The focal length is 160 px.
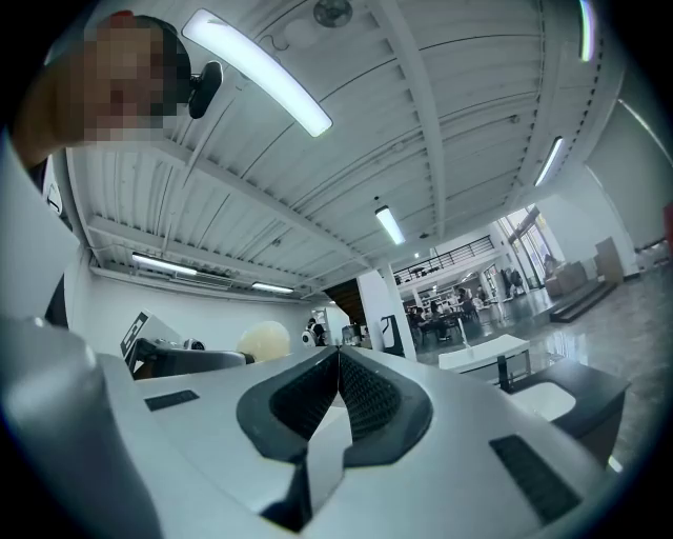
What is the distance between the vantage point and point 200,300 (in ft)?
10.26

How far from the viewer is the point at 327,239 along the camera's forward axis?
8.663 ft

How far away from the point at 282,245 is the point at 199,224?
1381 millimetres

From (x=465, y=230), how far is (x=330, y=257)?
10.565ft

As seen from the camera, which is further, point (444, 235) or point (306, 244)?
point (444, 235)

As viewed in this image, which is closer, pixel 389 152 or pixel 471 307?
pixel 389 152

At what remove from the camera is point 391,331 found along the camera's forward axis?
386.5 centimetres

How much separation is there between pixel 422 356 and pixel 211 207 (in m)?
4.82

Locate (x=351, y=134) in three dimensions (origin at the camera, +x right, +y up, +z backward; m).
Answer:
(0.137, 1.271, -1.238)

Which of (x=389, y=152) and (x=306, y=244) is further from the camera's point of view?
(x=306, y=244)

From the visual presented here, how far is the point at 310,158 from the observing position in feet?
4.65

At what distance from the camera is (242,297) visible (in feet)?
12.83

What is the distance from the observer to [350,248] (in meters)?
3.32

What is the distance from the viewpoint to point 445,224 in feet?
10.06

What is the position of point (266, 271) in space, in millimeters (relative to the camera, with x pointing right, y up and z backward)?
(-1571, -54, -3361)

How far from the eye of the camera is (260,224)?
7.050 ft

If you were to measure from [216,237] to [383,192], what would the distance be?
260.6 centimetres

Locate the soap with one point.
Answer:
(263, 342)
